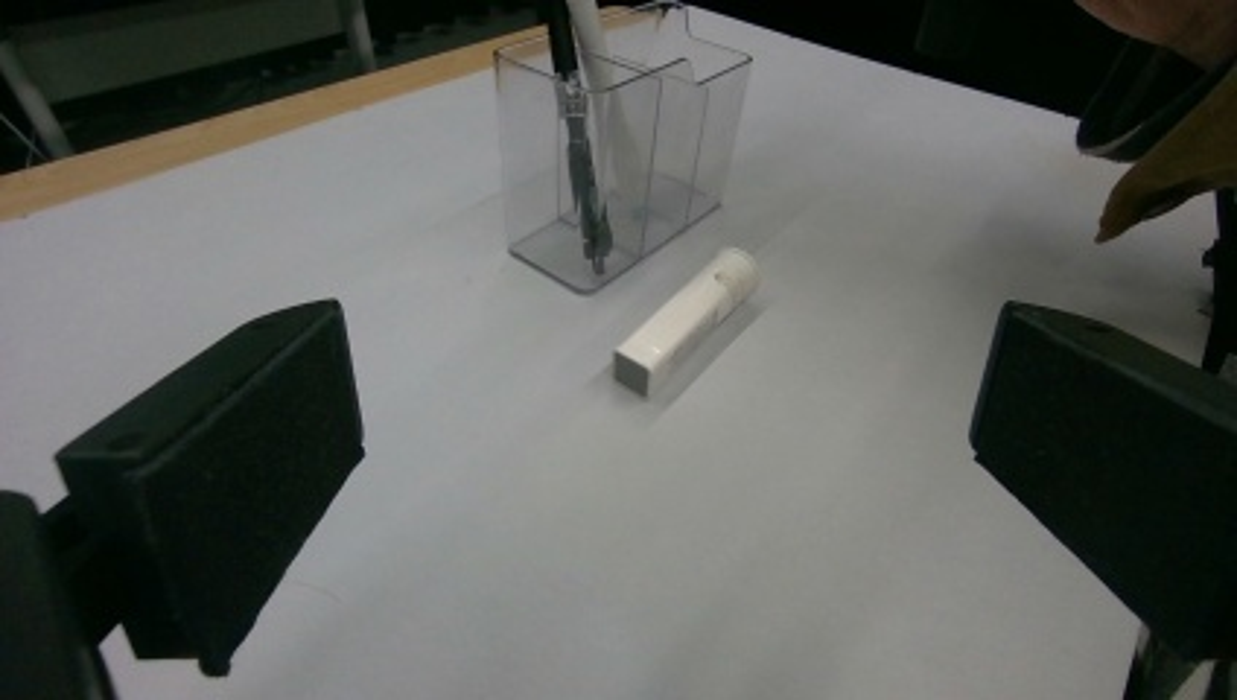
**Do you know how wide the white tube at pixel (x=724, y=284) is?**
2.2 centimetres, roughly.

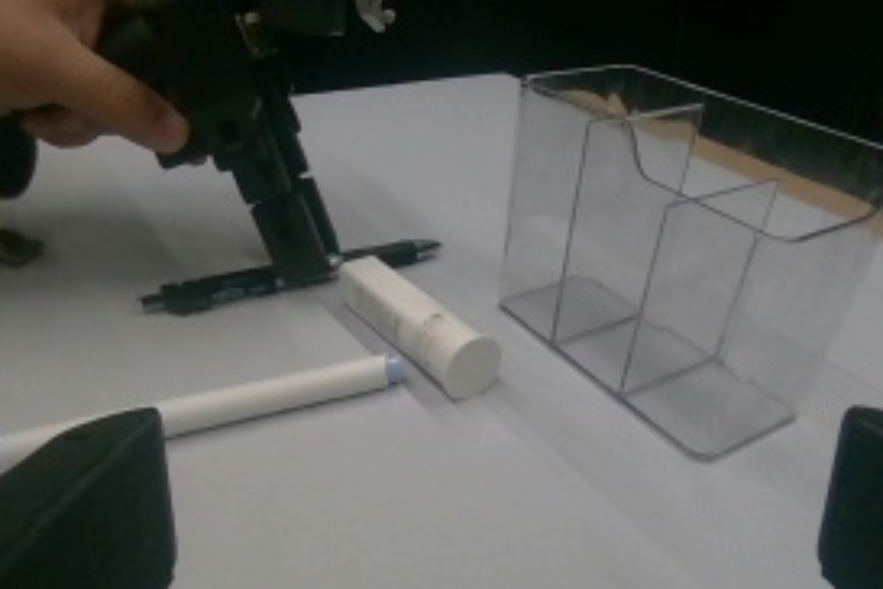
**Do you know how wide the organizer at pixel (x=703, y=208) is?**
12.9 centimetres, roughly.

